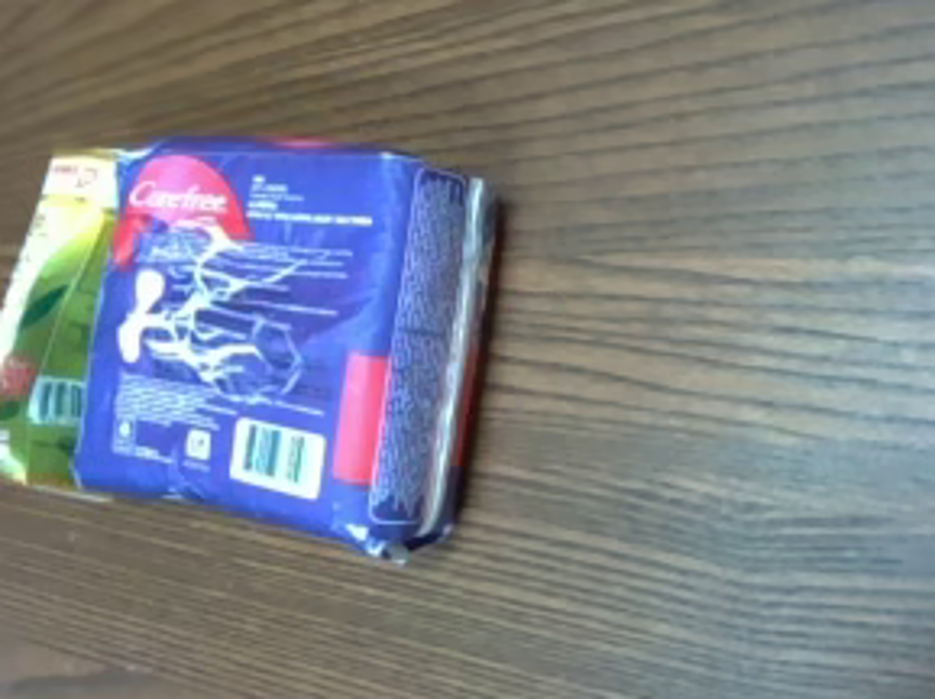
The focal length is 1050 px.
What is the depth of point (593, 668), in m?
0.318
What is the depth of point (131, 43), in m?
0.473
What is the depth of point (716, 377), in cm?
31.9
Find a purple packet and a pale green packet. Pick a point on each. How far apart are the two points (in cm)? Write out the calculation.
Purple packet: pixel (302, 250), depth ≈ 33.0 cm
Pale green packet: pixel (27, 399), depth ≈ 37.7 cm
Gap across the image ≈ 12.0 cm
Depth gap = 37.7 - 33.0 = 4.7 cm
Total distance = sqrt(gap across the image^2 + depth gap^2) = sqrt(12.0^2 + 4.7^2) = 12.9 cm
